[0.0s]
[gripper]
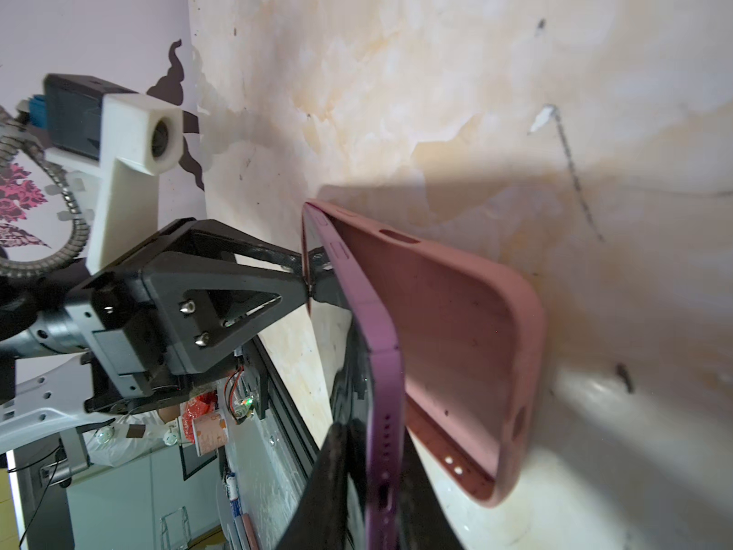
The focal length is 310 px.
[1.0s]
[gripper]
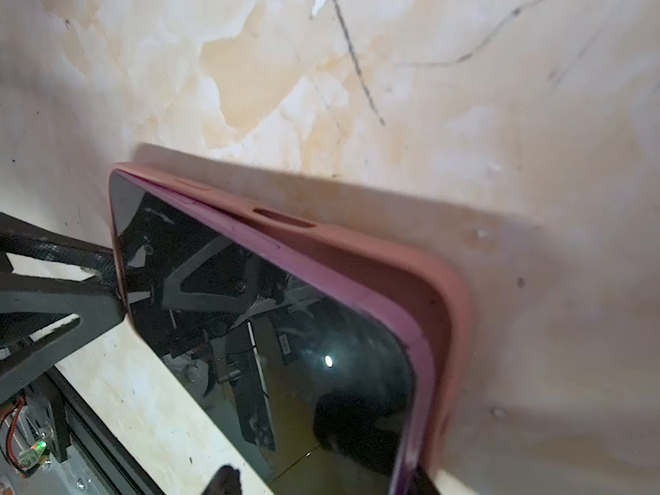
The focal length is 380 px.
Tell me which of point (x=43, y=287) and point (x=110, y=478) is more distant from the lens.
Point (x=110, y=478).
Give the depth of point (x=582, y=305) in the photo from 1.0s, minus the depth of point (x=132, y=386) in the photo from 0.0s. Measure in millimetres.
-93 millimetres.
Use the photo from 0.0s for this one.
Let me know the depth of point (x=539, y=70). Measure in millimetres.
Approximately 78 millimetres.
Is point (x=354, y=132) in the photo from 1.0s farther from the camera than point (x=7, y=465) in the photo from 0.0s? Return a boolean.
False
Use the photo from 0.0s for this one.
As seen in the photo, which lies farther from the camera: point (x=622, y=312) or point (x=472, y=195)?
Point (x=472, y=195).
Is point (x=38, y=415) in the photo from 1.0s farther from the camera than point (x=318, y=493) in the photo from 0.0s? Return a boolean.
True
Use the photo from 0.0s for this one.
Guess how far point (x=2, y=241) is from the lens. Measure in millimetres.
Approximately 485 millimetres.
